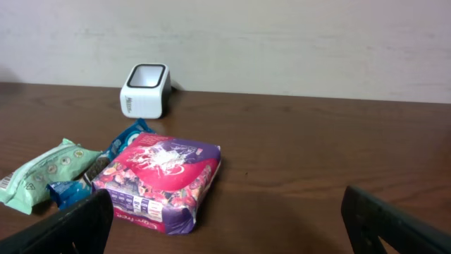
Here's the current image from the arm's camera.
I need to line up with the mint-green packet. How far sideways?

225 millimeters to the left

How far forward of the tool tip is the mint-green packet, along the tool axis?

roughly 189 millimeters

